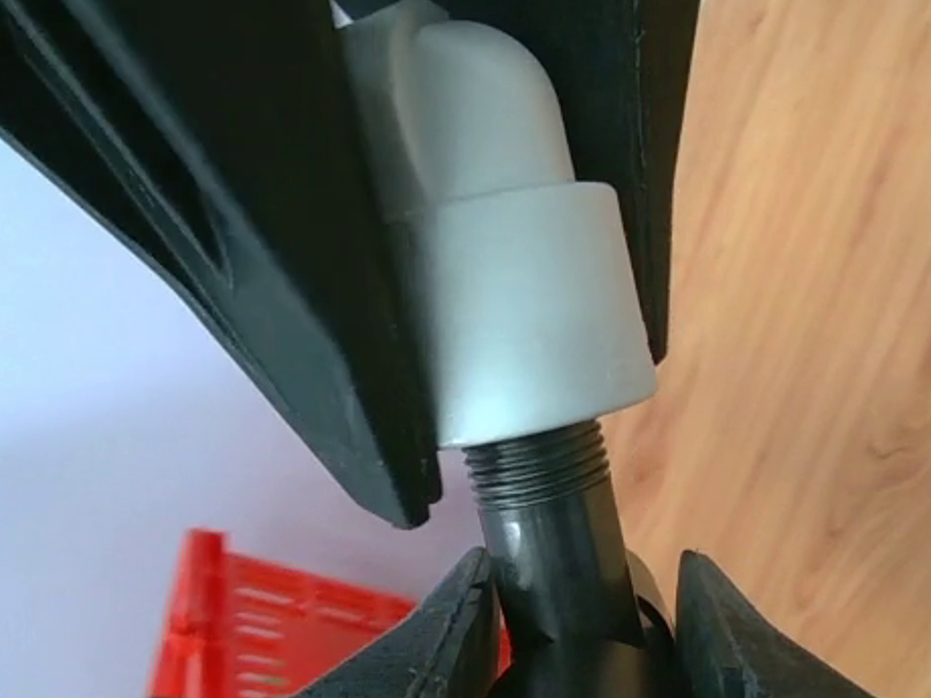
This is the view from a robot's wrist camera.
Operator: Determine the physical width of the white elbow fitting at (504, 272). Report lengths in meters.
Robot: 0.027 m
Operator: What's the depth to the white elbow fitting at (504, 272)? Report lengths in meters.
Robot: 0.103 m
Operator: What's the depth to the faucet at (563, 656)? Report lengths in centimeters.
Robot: 9.5 cm
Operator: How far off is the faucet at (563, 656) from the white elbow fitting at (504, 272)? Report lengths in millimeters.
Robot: 45 mm
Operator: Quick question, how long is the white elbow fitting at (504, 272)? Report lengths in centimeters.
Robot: 5.0 cm
